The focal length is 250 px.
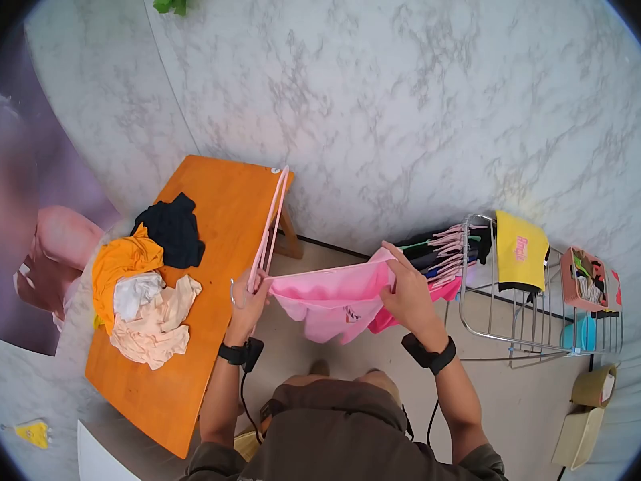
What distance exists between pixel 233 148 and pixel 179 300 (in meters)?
0.721

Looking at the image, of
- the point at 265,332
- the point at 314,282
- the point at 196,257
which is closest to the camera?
the point at 314,282

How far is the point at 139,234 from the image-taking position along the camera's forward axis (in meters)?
0.776

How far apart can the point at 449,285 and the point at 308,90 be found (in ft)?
3.104

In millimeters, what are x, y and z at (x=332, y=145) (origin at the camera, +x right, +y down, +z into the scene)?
(44, -357, 883)

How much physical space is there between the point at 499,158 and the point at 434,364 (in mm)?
731

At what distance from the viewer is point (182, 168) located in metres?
0.974

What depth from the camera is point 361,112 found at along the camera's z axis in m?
0.714

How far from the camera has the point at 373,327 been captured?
1.247 metres

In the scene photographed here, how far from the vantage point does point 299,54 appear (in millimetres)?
582

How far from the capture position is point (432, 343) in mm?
311

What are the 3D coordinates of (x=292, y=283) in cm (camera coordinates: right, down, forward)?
(-5.8, 9.0, 50.9)

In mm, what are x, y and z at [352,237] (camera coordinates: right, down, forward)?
(185, -20, 1420)

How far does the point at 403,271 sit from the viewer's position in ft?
1.147

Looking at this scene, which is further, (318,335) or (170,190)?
(170,190)

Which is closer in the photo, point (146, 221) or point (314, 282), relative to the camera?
point (314, 282)

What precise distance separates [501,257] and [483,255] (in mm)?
347

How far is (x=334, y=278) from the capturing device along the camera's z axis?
0.482m

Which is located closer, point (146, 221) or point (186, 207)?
point (146, 221)

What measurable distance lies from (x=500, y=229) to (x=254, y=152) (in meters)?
1.067

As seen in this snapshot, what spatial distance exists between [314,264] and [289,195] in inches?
22.01

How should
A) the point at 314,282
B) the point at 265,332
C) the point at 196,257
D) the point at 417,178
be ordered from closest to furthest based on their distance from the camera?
the point at 314,282, the point at 196,257, the point at 417,178, the point at 265,332

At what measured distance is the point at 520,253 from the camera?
2.259ft
